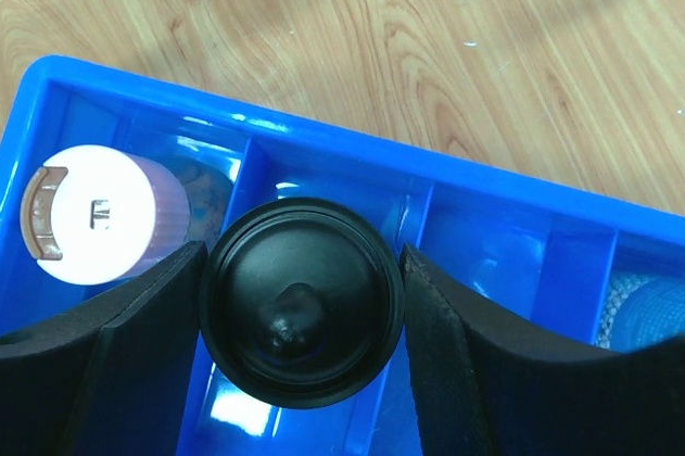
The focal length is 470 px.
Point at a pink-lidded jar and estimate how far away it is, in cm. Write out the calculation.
Location: (104, 209)
Edges: (105, 147), (105, 282)
Span in the image = 282 - 147 = 135 px
True span ~ 4.5 cm
Distance = focal length * true span / span in the image = 470 * 4.5 / 135 = 15.7 cm
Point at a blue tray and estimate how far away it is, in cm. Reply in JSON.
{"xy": [78, 103], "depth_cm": 20.7}
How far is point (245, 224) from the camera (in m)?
0.135
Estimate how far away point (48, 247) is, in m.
0.154
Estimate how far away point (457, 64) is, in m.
0.270
